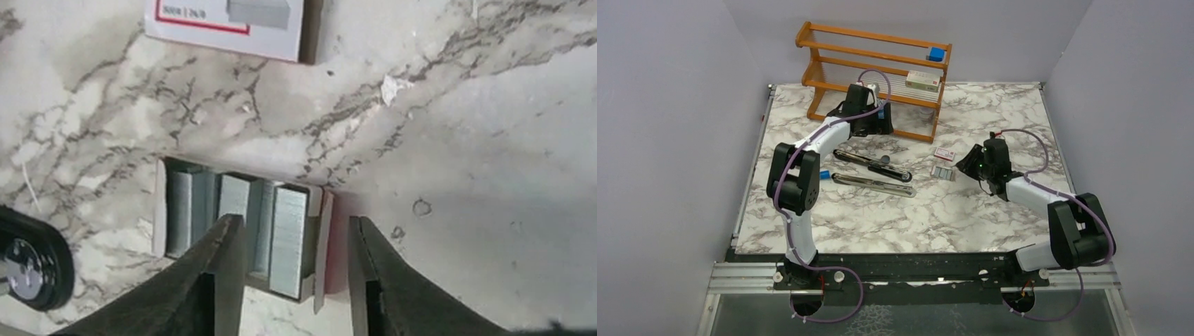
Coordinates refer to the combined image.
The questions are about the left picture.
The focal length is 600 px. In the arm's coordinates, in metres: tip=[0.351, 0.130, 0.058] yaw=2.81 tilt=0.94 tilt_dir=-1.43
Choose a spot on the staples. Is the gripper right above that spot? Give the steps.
Staples: pixel (237, 193)
Spot straight below the gripper: (382, 204)
Error right in the picture ≈ -0.050 m
Error up in the picture ≈ 0.002 m
Picture right, in the arm's axes = (cos(yaw), sin(yaw)) = (cos(2.81), sin(2.81)) = (-0.946, 0.326)
Picture up, in the arm's axes = (-sin(yaw), cos(yaw)) = (-0.326, -0.946)
Move = error right × picture right + error up × picture up = -0.050 × (-0.946, 0.326) + 0.002 × (-0.326, -0.946) = (0.047, -0.018) m
New position = tip + move = (0.351, 0.130) + (0.047, -0.018) = (0.398, 0.112) m
Distance to move = √(0.047² + (-0.018)²) = 0.050 m
Lined up (within 0.02 m)? 0.050 ≥ 0.02, so no
